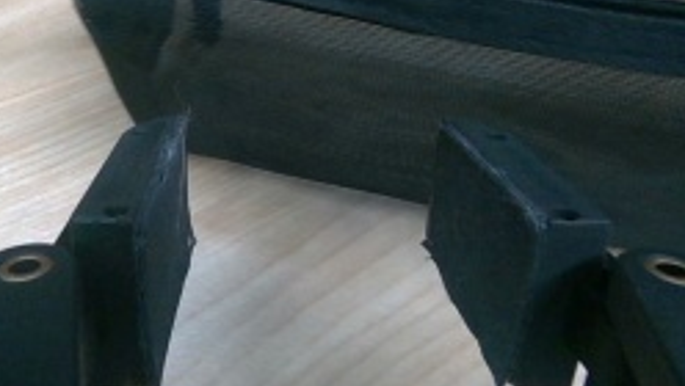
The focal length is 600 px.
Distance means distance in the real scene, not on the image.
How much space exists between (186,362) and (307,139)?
6.5 cm

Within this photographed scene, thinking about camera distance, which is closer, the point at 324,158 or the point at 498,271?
the point at 498,271

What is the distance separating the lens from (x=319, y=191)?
17.6 centimetres

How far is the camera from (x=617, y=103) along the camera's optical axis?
0.423 ft

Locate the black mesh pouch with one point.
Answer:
[526,75]

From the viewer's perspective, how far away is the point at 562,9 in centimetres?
12.1

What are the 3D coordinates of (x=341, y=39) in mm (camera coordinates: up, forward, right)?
(33, 127, -1)

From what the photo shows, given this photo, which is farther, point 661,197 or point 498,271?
point 661,197

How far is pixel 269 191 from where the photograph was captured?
0.573ft

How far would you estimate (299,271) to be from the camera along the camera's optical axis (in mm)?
164

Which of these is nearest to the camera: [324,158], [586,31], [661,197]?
[586,31]

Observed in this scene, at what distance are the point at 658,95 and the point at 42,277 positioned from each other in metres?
0.124

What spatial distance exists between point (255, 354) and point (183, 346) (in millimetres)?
18

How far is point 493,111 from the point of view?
0.423 ft

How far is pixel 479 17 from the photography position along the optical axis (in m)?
0.122

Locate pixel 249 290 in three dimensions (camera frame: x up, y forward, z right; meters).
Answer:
(-0.026, 0.161, -0.025)

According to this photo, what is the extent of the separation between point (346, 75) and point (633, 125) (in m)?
0.060

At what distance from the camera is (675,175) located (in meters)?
0.139
